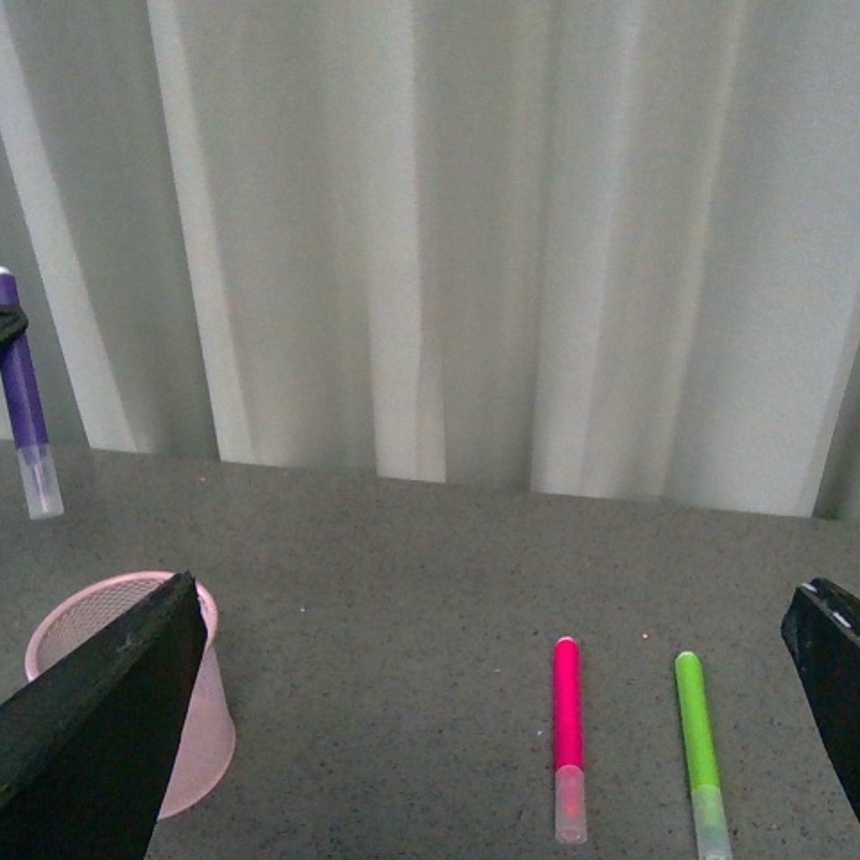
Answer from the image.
Camera view: the pale cap at column 570, row 808 left or right of the gripper? right
Is the green marker at column 699, row 744 within a radius of 80 cm around the gripper fingertips? yes
how much up/down does the arm need to go, in the gripper frame, to face the pale cap at column 570, row 808 straight on
Report lengths in centimeters. 28.1 down
If we only count the gripper's forward direction, how far is the pale cap at column 570, row 808 from the fingertips, in centimeters? Number only. 14.7
